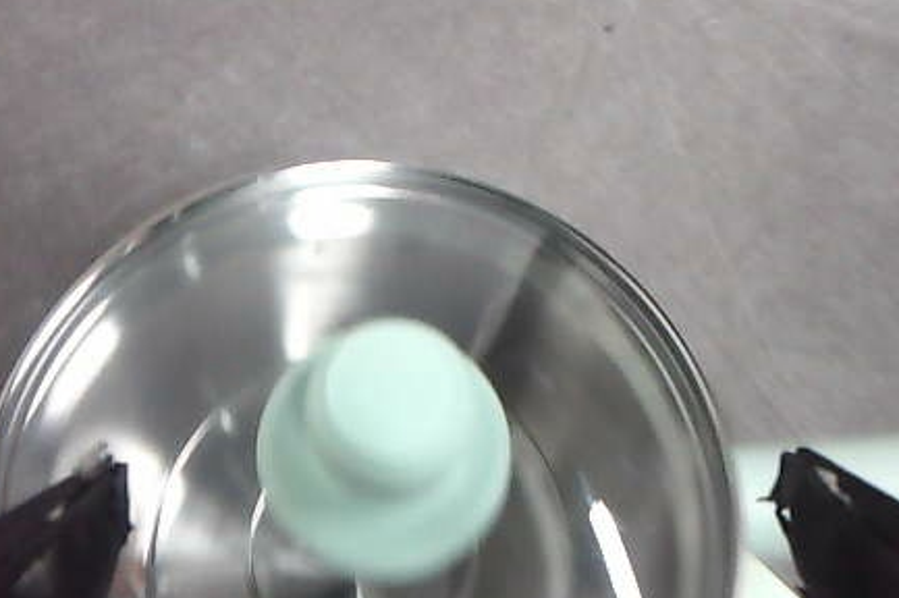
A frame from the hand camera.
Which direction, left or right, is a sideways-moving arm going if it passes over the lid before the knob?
Left.

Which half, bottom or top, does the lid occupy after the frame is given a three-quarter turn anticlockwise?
Bottom.

